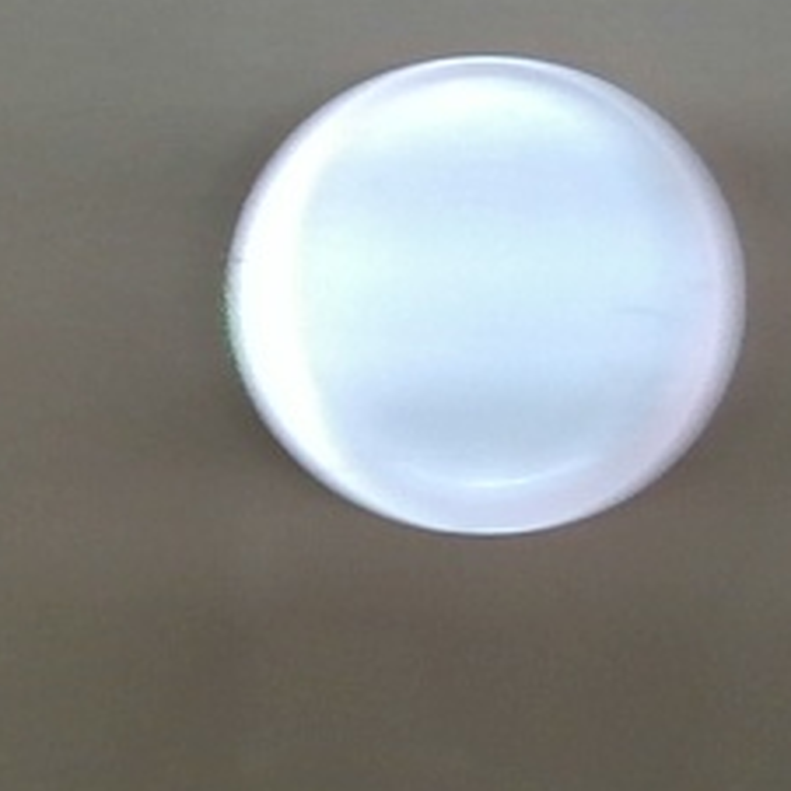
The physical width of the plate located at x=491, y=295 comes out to 193 mm.
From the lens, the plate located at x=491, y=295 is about 521 mm away.
